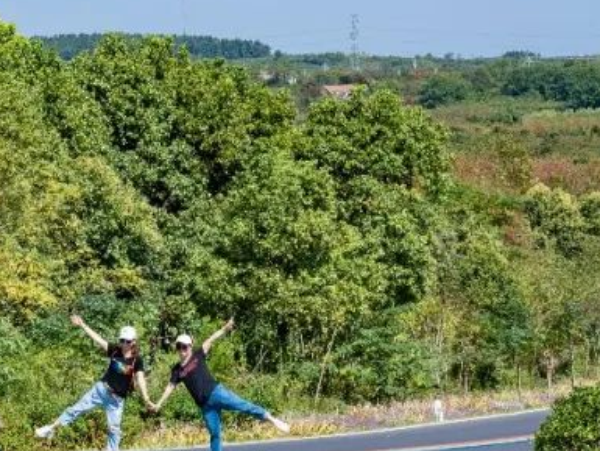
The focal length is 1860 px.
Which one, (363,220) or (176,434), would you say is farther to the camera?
(363,220)

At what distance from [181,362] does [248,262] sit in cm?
2851

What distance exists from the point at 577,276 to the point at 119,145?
18.4 metres

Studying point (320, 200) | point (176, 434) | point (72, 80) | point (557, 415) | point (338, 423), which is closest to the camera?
point (557, 415)

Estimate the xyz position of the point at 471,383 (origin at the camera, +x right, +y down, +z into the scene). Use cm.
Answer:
(604, 558, 6683)

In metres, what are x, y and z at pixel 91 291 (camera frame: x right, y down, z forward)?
(-6.58, 2.07, 58.41)

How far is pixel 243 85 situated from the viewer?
7781 centimetres

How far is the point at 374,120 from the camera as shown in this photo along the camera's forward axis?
72.8 m

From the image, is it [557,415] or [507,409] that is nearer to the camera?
[557,415]

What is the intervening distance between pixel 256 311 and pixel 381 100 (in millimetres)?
22460

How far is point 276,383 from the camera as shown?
51.5 meters

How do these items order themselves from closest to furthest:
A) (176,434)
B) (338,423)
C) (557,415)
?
(557,415) < (176,434) < (338,423)

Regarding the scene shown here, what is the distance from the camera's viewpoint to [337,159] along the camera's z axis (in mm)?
71654

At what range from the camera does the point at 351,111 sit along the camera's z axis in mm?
74046

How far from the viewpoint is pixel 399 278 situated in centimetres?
6342

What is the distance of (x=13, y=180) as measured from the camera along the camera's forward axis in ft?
180

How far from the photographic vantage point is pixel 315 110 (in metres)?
75.0

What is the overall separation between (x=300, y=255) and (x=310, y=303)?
1445mm

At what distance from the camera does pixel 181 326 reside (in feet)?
184

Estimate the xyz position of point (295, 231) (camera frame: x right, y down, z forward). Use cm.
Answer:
(-13, 17, 5110)

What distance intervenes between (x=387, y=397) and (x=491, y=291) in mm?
12637

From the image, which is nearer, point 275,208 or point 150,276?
point 275,208

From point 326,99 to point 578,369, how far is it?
15.0 m
